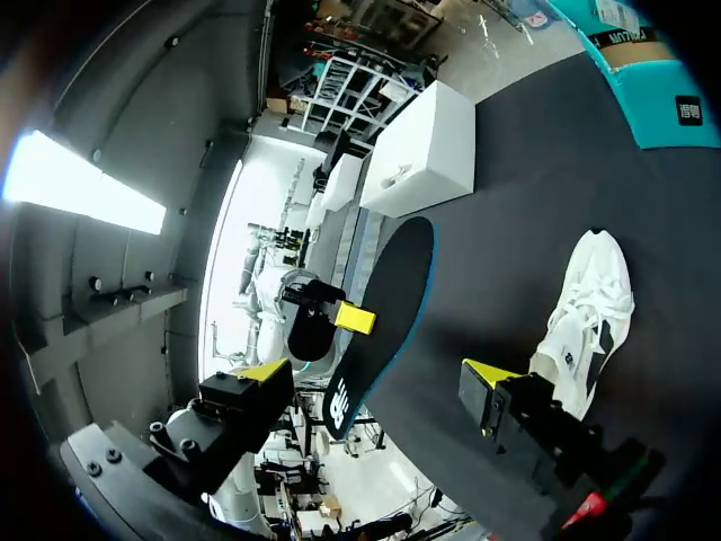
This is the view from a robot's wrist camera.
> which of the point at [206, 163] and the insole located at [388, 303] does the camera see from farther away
the point at [206, 163]
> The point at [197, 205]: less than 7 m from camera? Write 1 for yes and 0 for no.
1
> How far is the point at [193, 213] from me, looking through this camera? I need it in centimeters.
346.4 cm
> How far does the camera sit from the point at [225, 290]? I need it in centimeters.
398.1 cm
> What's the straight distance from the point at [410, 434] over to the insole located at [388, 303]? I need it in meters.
0.468 m
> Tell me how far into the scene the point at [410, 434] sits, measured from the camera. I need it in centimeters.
49.9 cm
